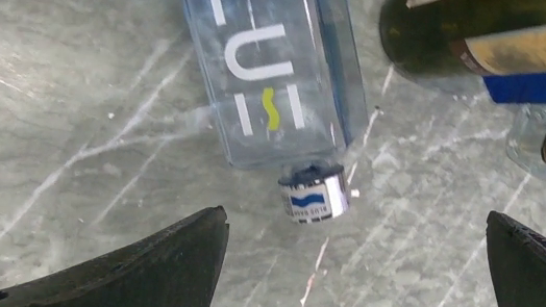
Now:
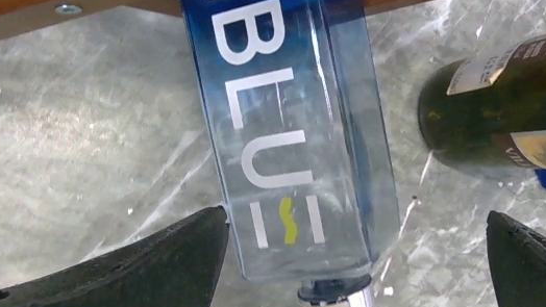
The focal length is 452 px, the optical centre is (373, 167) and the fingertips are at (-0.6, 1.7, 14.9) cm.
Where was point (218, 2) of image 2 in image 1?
out of view
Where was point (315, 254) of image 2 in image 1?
[296, 140]
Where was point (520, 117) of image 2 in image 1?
[473, 24]
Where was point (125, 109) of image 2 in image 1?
[98, 15]
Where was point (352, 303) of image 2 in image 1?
[328, 185]
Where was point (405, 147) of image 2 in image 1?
[368, 60]
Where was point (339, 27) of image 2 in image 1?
out of view
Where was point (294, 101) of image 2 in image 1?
out of view
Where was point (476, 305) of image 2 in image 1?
[433, 207]
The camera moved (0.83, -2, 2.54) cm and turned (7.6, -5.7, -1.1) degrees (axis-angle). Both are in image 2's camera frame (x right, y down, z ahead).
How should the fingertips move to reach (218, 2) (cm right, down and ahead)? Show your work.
In image 1: out of view, so can't triangulate
Depth by eye ≈ 16.8 cm
Right of the camera = (x − centre x) × depth ÷ focal length = (218 − 373) × 16.8 ÷ 452 = -5.8 cm
Down from the camera = (y − centre y) × depth ÷ focal length = (2 − 167) × 16.8 ÷ 452 = -6.1 cm
From the fingertips = (right, down, depth) − fingertips = (-5.8, -6.1, 16.8) − (-0.6, 1.7, 14.9) = (-5.2, -7.8, 1.9) cm
Would the fingertips close on that exact spot? no
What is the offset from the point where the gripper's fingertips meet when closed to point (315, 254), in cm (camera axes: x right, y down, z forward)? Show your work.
In image 1: (296, 140)
Lens distortion: small
With the camera's turn undone = (296, 140) rotated by (-7.6, 5.7, 1.1) degrees = (342, 199)
Disparity in y = 199 − 254 = -55 px
Pixels from centre = 199 − 167 = 32 px
Depth = (focal length × move down − pixels from centre × move ahead) ÷ disparity = (452 × (-2) − 32 × 2.54) ÷ (-55) = (-904 − 81.28) ÷ (-55) = -985.28 ÷ (-55) = 17.9 cm
Right of the camera = (x − centre x) × depth ÷ focal length = (315 − 373) × 17.9 ÷ 452 = -2.3 cm
Down from the camera = (y − centre y) × depth ÷ focal length = (254 − 167) × 17.9 ÷ 452 = 3.4 cm
From the fingertips = (right, down, depth) − fingertips = (-2.3, 3.4, 17.9) − (-0.6, 1.7, 14.9) = (-1.7, 1.7, 3.0) cm
Would the fingertips close on that exact spot? no
